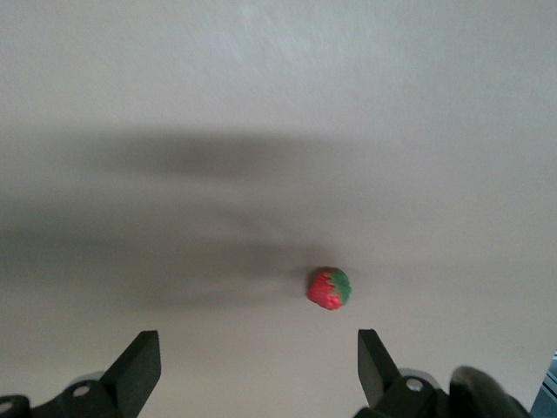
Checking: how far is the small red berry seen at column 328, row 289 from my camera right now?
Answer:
Its depth is about 269 millimeters.
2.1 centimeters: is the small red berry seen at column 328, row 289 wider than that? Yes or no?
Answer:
Yes.
